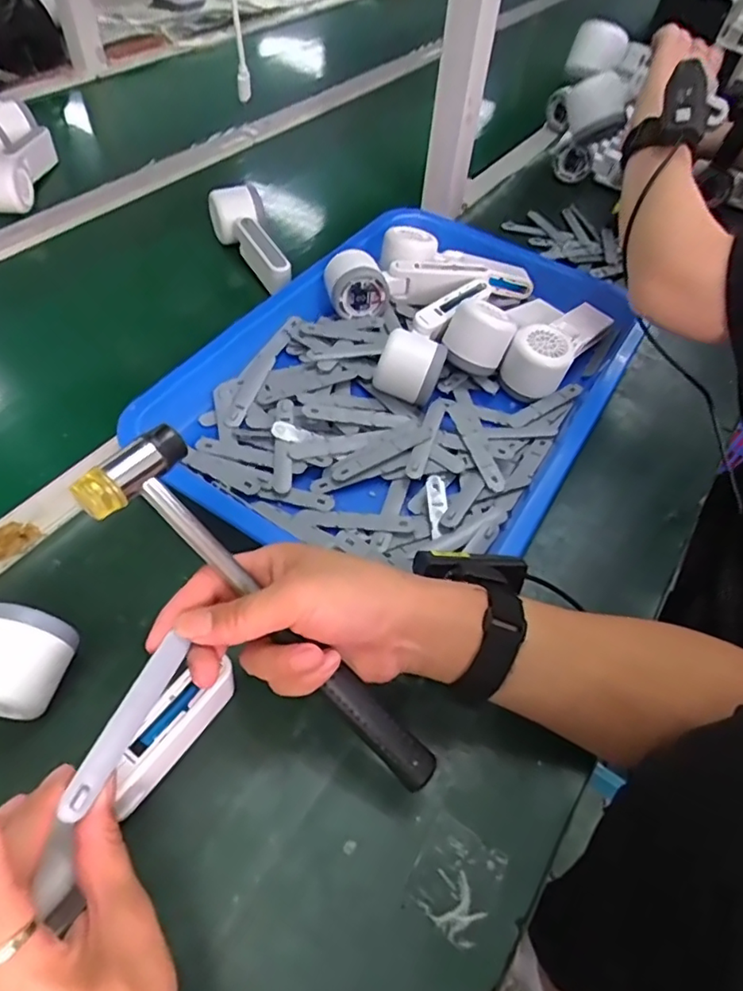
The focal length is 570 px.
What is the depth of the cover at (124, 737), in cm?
27.7
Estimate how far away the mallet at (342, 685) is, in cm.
31.6
